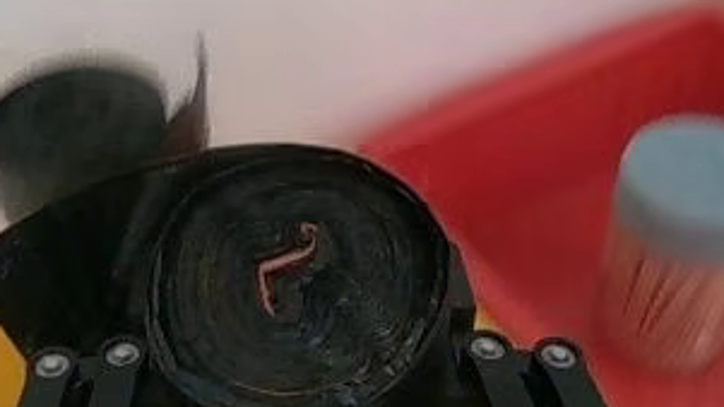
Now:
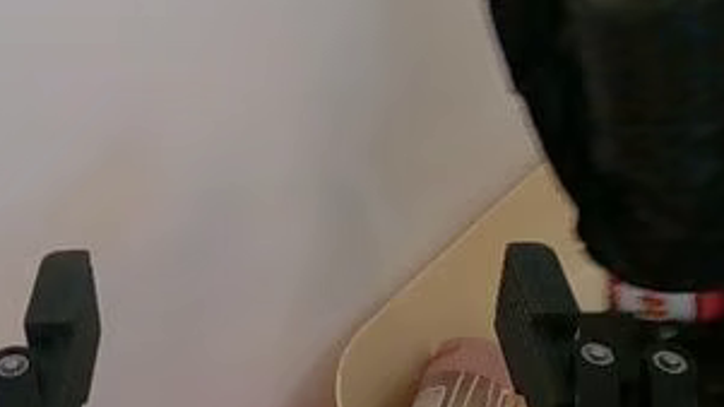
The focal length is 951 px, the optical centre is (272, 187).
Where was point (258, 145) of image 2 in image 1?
out of view
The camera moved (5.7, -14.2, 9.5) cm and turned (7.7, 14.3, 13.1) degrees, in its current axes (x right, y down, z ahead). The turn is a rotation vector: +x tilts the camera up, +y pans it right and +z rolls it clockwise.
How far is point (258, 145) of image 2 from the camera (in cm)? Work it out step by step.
Match in image 1: out of view, so can't triangulate
Depth by eye ≈ 31.7 cm
